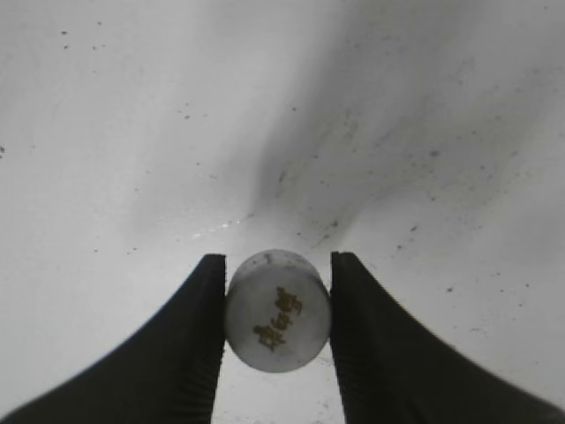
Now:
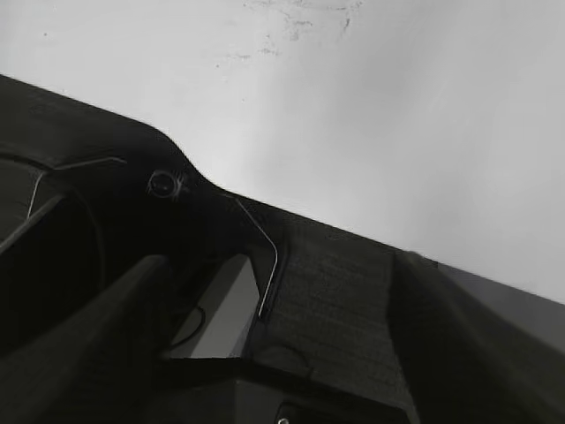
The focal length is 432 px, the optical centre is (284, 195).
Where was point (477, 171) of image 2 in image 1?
out of view
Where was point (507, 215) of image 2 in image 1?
out of view
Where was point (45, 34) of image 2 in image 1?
out of view
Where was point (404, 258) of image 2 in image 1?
on the gripper
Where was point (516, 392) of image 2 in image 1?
on the gripper
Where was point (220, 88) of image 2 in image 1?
out of view
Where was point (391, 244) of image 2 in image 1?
out of view
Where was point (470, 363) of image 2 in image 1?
on the gripper
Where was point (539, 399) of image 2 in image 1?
on the gripper
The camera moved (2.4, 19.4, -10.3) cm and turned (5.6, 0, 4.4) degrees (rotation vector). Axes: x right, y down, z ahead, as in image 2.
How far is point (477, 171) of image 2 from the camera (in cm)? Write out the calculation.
In image 1: out of view, so can't triangulate
Depth ≈ 27.4 cm
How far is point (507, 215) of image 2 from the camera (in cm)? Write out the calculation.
In image 1: out of view, so can't triangulate
Depth ≈ 27.8 cm
